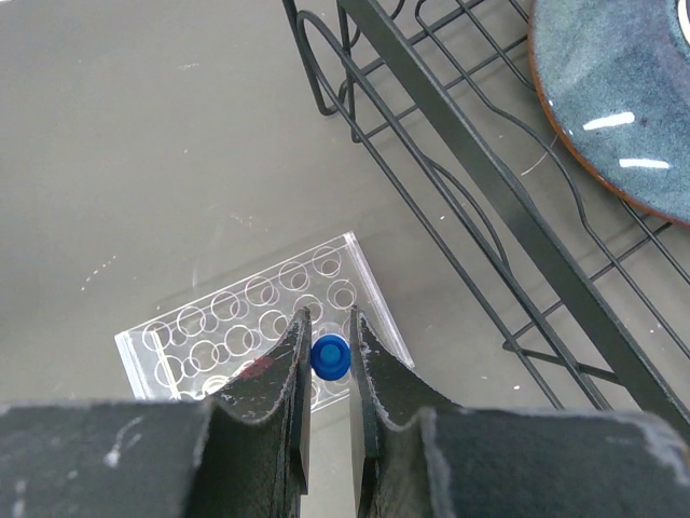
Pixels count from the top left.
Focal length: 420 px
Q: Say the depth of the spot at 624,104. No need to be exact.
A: 21 cm
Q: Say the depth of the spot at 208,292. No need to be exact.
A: 25 cm
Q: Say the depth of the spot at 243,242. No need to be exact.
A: 25 cm
